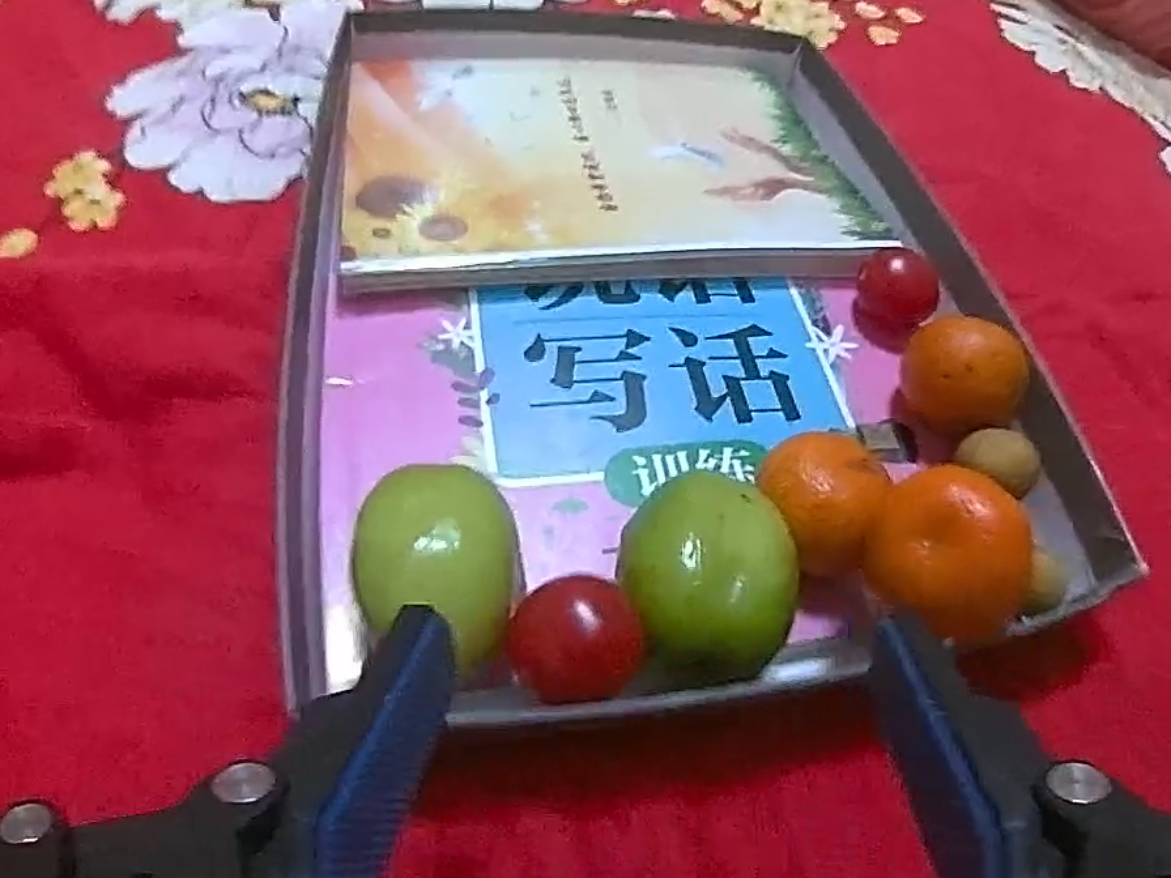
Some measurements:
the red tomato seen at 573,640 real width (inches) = 1.1
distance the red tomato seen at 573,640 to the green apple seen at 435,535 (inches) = 1.4
